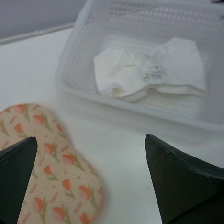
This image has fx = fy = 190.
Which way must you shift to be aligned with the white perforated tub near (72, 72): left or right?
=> Left
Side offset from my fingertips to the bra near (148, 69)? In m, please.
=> 0.115 m to the right
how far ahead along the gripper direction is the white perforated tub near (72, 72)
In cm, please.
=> Approximately 26.9 cm
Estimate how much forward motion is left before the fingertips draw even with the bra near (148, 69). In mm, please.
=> Approximately 248 mm
